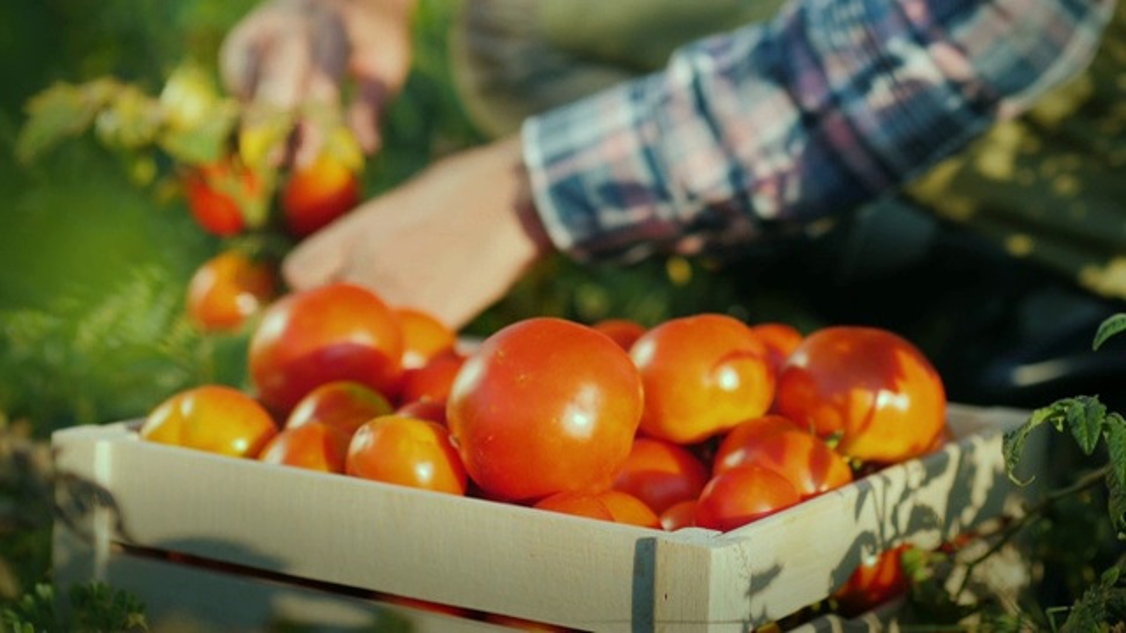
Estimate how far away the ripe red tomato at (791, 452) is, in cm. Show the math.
Edges: (720, 444), (852, 480)
Actual span: about 6.2 cm
Span in the image = sqrt((852 - 720)^2 + (480 - 444)^2) = 137 px
Focal length: about 2740 px
Depth = focal length * actual span / span in the image = 2740 * 6.2 / 137 = 124.0 cm
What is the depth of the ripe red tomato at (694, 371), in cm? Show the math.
Edges: (636, 368), (773, 369)
Actual span: about 6.4 cm
Span in the image = sqrt((773 - 636)^2 + (369 - 368)^2) = 137 px
Depth = focal length * actual span / span in the image = 2740 * 6.4 / 137 = 128.0 cm
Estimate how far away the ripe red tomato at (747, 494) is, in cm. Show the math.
Edges: (694, 521), (791, 482)
Actual span: about 4.6 cm
Span in the image = sqrt((791 - 694)^2 + (521 - 482)^2) = 105 px
Depth = focal length * actual span / span in the image = 2740 * 4.6 / 105 = 120.0 cm
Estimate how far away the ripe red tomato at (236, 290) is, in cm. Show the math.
Edges: (187, 290), (276, 290)
Actual span: about 5.6 cm
Span in the image = 276 - 187 = 89 px
Depth = focal length * actual span / span in the image = 2740 * 5.6 / 89 = 172.4 cm
